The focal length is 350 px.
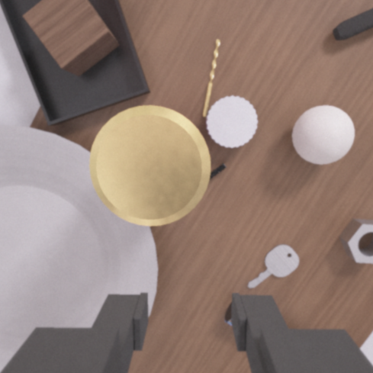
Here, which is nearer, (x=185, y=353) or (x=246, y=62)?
(x=246, y=62)

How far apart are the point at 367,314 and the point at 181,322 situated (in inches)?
6.50

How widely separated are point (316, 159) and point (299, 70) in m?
0.074

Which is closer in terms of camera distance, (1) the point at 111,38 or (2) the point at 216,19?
(1) the point at 111,38

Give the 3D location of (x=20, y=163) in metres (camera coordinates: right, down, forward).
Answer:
(-0.129, -0.018, 0.271)

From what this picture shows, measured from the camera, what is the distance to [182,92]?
27.2 cm

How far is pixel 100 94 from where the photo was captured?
0.269 meters

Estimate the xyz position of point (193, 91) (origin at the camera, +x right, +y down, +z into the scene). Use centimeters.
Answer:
(0.5, -7.5, 27.2)

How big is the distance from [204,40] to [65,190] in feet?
0.525

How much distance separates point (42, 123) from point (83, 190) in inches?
2.46

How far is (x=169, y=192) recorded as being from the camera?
0.150 m

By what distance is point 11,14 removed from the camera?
255 mm

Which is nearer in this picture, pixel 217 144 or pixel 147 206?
pixel 147 206

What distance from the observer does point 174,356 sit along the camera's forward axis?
0.313 meters

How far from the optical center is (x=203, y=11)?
0.860ft

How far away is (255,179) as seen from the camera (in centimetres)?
28.5

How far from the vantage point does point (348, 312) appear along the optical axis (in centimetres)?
30.6
